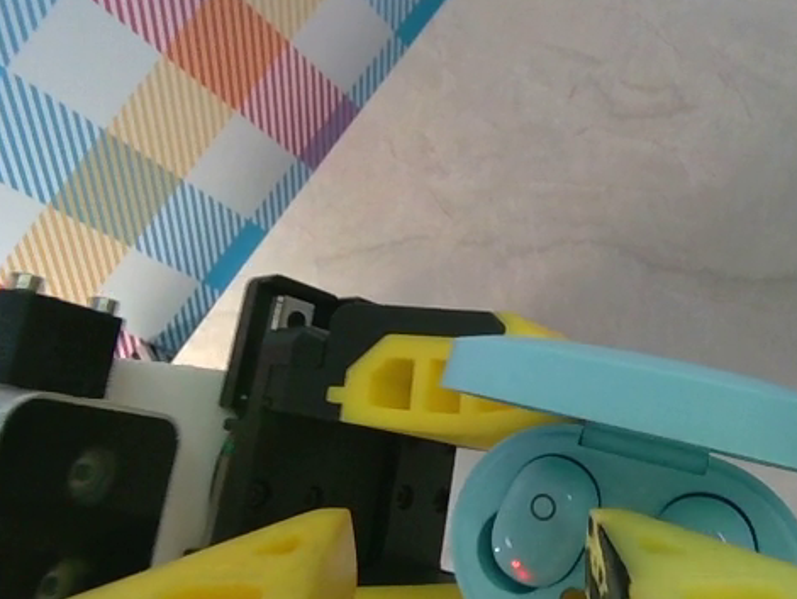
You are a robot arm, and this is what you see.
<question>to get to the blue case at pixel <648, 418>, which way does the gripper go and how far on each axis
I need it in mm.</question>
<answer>21 right, 25 up and 4 back</answer>
